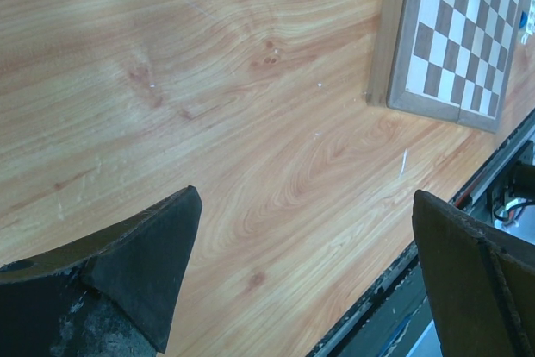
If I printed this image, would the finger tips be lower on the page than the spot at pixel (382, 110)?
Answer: yes
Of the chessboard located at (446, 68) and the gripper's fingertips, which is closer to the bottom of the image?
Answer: the gripper's fingertips
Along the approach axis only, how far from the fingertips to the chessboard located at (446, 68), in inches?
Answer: 9.2 inches
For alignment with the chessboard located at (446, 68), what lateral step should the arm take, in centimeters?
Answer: 14.7 centimeters right
